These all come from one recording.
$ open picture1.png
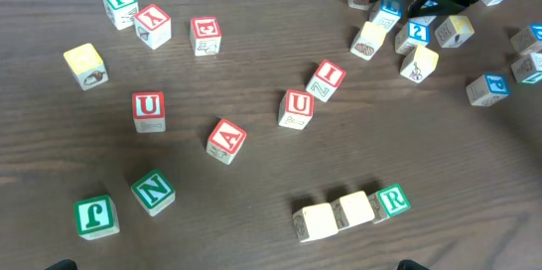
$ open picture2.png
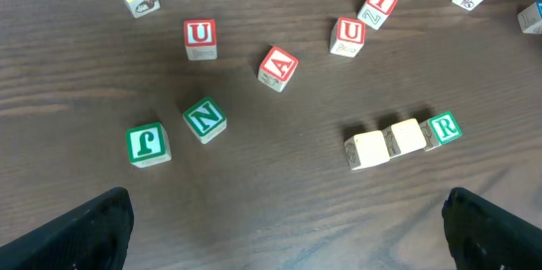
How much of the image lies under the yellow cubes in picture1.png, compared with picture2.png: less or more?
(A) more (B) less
(B)
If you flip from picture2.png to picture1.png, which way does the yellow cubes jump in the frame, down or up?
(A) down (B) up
(A)
